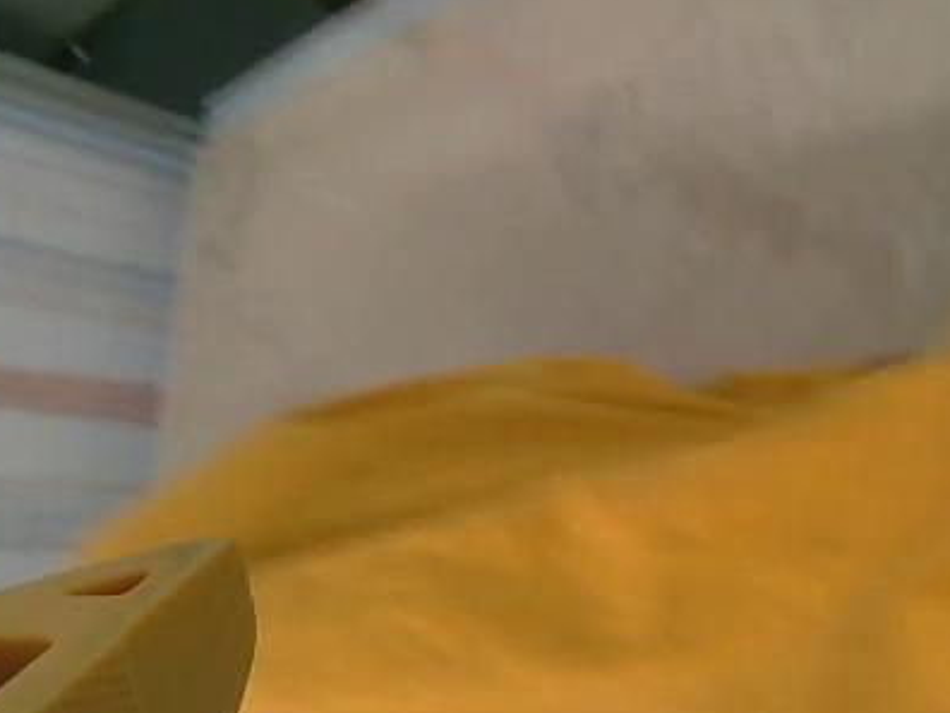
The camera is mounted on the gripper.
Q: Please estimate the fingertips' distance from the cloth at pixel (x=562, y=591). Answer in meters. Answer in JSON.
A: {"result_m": 0.17}
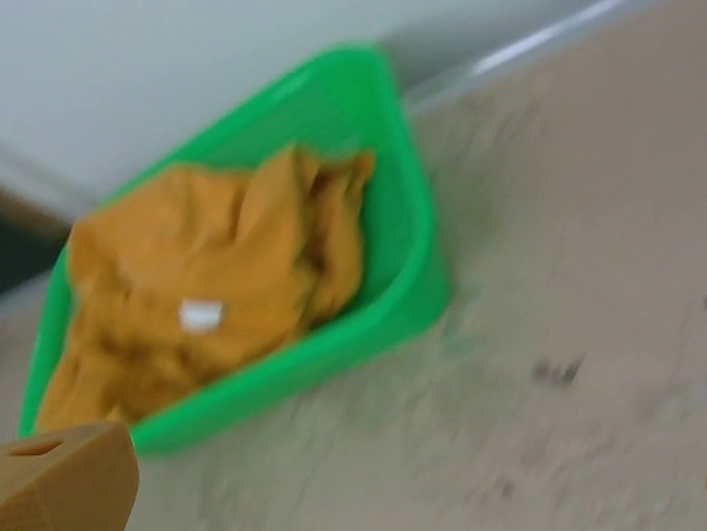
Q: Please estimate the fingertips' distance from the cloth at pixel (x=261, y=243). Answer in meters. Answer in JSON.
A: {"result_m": 0.36}
